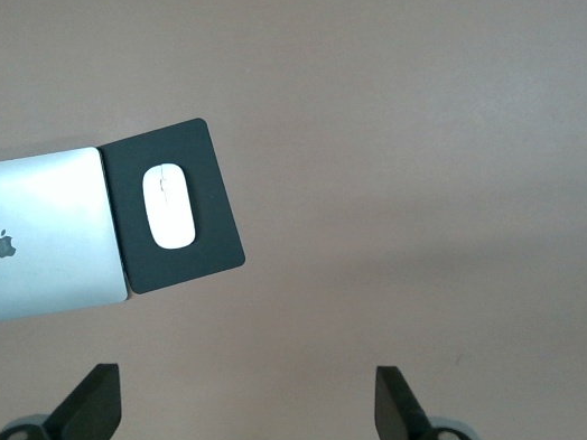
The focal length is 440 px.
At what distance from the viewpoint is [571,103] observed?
614 millimetres

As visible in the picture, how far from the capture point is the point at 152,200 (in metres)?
0.565

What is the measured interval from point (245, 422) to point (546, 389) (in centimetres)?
44.5

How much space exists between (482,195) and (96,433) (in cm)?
59.2

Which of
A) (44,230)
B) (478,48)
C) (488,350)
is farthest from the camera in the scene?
(488,350)

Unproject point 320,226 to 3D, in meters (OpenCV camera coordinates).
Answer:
(0.037, 0.009, 0.601)

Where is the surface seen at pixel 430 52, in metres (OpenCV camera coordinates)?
(0.184, -0.226, 0.591)

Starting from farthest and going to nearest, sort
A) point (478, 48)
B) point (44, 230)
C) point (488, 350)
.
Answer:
point (488, 350)
point (478, 48)
point (44, 230)

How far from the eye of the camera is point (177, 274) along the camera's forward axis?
58.8 centimetres

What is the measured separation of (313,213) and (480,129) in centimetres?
25.7

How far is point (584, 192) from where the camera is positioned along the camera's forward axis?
2.057ft

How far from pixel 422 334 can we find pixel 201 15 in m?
0.533

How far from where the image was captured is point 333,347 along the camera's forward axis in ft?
2.028

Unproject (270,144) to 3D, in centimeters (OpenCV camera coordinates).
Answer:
(-3.2, -10.1, 58.4)

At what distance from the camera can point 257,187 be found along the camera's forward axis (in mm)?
588

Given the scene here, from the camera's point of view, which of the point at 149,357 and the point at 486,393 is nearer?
the point at 149,357

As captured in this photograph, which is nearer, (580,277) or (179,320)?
(179,320)

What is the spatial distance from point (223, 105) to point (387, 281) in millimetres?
330

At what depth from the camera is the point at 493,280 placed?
629 mm

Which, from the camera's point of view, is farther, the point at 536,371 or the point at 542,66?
the point at 536,371

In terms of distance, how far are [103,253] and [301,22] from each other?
40.4 cm

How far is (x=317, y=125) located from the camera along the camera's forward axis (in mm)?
587

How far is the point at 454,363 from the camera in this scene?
635 millimetres
